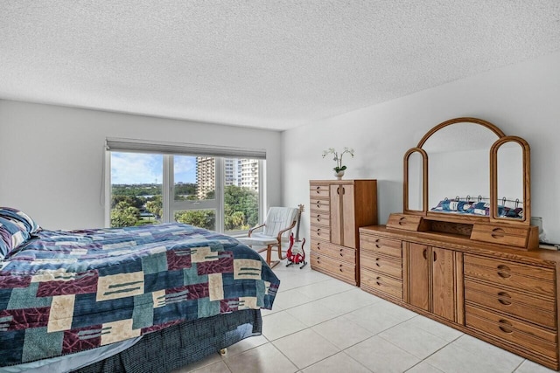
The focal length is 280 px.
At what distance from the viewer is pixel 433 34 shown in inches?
78.6

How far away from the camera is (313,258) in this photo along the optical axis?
4.18 m

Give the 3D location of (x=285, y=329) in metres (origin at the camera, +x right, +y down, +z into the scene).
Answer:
(0.05, 1.26, 2.47)

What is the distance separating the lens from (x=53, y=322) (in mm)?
1479

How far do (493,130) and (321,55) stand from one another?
173 centimetres

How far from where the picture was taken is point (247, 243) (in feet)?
14.0

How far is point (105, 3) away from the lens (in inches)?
64.4

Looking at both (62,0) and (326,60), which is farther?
(326,60)

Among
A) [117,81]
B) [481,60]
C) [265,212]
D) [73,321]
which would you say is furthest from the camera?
[265,212]

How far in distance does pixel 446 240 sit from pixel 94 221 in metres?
4.30

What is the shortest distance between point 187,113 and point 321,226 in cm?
256

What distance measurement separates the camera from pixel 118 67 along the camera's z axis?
2535 millimetres

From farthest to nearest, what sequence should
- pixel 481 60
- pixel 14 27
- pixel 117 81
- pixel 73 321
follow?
pixel 117 81
pixel 481 60
pixel 14 27
pixel 73 321

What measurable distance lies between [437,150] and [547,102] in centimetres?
93

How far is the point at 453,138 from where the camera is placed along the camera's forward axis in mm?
2906

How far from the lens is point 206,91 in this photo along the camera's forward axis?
10.4ft

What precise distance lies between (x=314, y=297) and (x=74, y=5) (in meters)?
3.20

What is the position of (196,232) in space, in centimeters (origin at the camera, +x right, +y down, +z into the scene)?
(-81, 45, 271)

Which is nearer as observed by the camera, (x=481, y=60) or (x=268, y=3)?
(x=268, y=3)

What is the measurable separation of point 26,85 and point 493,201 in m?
4.75

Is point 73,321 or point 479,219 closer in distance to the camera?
point 73,321

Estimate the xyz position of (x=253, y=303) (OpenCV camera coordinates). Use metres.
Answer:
(-0.20, 0.87, 2.08)

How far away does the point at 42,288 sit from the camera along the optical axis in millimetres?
1509
